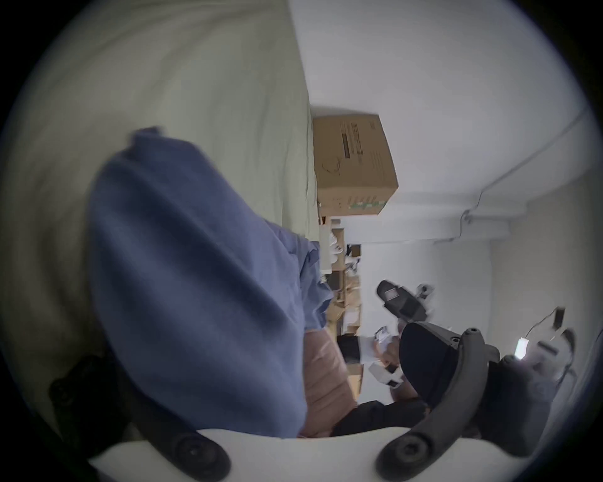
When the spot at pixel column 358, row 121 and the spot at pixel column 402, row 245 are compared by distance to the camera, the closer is the spot at pixel column 358, row 121.
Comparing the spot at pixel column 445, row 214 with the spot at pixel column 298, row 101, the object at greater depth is the spot at pixel column 445, row 214.
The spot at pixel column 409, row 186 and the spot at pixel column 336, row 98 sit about 1.736 m from each other.
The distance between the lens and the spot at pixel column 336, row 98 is 0.899 m.
